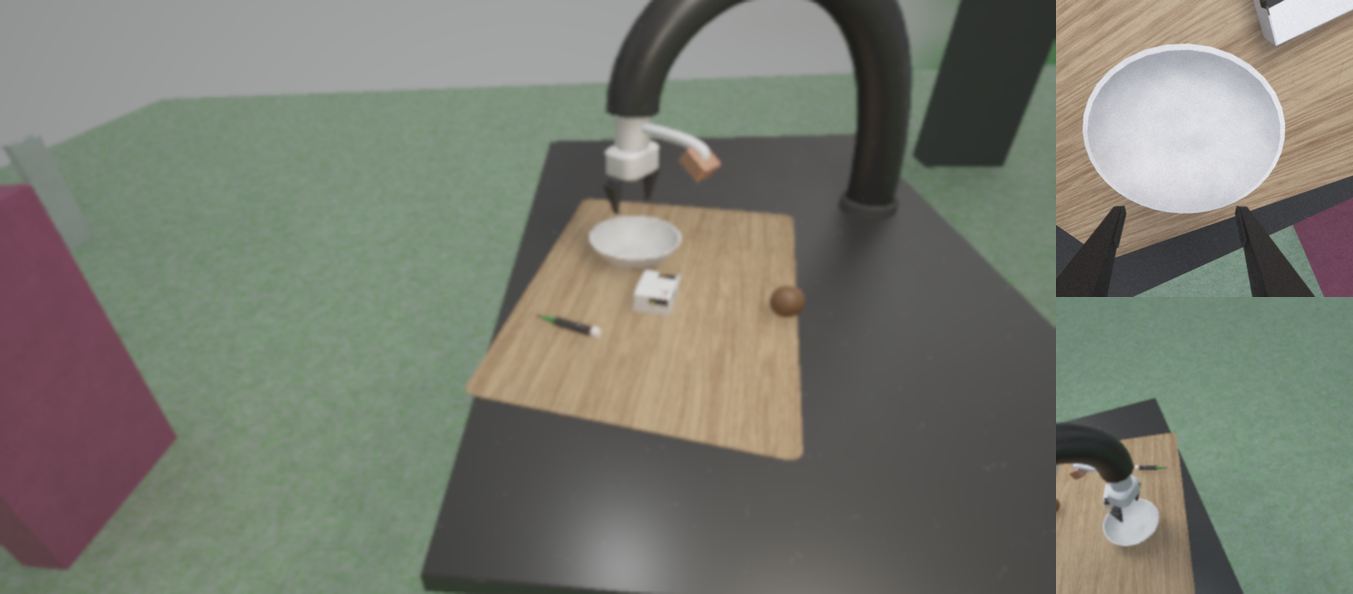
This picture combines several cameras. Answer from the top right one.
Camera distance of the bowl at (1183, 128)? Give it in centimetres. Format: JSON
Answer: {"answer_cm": 19.5}
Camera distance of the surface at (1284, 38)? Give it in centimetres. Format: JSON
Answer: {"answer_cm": 13.6}
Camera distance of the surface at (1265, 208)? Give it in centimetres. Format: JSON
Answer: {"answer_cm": 26.8}
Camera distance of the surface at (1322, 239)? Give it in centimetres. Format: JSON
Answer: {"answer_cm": 142.0}
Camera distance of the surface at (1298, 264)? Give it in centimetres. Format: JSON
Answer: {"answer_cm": 197.1}
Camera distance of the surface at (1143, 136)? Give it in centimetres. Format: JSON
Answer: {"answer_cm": 19.6}
